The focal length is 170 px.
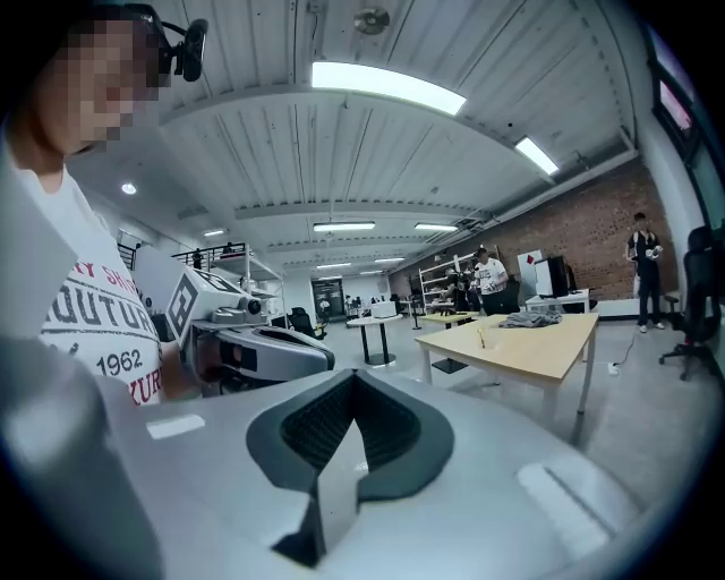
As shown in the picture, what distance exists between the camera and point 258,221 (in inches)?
124.91

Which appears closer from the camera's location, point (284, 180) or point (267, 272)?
point (284, 180)

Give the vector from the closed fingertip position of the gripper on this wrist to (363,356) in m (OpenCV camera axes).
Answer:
(0.062, 1.357, 3.338)

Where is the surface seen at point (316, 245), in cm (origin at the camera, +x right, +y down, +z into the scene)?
(-128.2, -128.1, 484.9)

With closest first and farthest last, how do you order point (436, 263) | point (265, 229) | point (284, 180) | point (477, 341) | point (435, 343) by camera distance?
point (477, 341) → point (435, 343) → point (284, 180) → point (265, 229) → point (436, 263)

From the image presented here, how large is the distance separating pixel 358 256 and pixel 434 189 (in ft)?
10.43

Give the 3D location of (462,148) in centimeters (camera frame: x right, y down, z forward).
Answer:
(145.0, -198.7, 181.1)

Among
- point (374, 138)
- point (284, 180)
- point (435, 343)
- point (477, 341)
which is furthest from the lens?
point (284, 180)

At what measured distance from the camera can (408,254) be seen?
5.75 meters

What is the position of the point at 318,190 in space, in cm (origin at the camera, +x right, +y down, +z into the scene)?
(-69.6, -164.8, 260.7)

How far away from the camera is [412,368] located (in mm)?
2489

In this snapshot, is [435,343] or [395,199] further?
[395,199]

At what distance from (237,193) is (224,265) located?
1.17 meters

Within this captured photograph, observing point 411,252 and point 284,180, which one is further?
point 411,252

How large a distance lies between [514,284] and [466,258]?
1.83 meters

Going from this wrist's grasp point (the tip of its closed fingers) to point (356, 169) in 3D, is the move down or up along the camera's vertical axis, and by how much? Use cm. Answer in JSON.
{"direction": "up", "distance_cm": 181.2}

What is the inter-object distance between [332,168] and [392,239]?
3378 mm

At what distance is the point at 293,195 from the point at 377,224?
2.25m

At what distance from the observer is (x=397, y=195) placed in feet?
9.88

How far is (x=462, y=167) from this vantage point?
219.5cm

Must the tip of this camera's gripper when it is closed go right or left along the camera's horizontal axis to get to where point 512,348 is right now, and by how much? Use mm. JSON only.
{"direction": "right", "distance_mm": 813}

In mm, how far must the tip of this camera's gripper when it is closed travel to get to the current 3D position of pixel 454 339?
1241

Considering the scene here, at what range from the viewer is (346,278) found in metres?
5.89

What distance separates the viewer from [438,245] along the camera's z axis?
529.0 cm

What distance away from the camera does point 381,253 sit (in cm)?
562.6

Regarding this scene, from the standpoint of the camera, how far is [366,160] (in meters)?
2.06

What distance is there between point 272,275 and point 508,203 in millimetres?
5945
